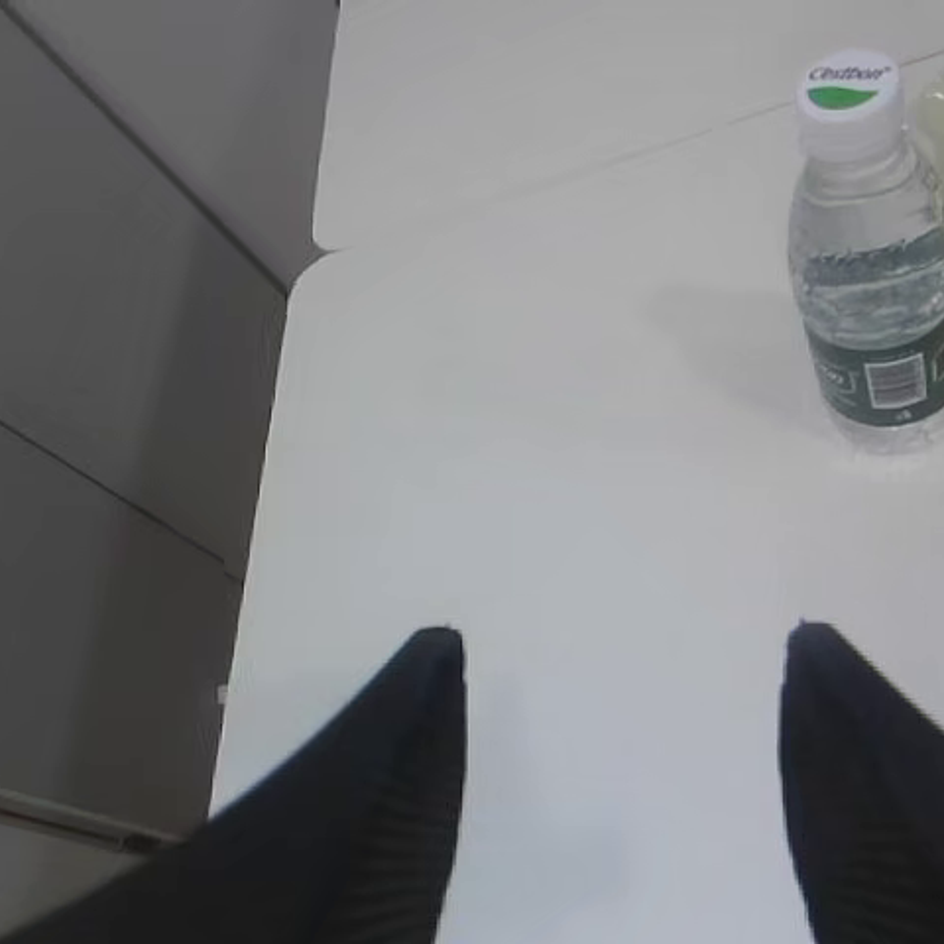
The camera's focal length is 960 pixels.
distance from camera to the white cap at (852, 89) (centimeters) = 28.0
breadth of the white cap at (852, 89) (centimeters) = 3.0
depth of the bottle at (874, 256) (centimeters) = 32.0
